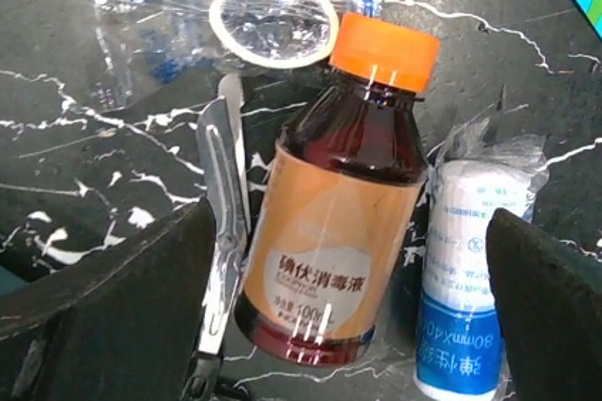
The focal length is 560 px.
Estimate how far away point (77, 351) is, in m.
0.077
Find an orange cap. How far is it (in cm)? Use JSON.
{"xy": [386, 54], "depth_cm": 14.6}
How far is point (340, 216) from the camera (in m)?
0.148
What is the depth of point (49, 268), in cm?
18.1
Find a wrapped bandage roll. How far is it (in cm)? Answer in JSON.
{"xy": [467, 290], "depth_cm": 18.0}
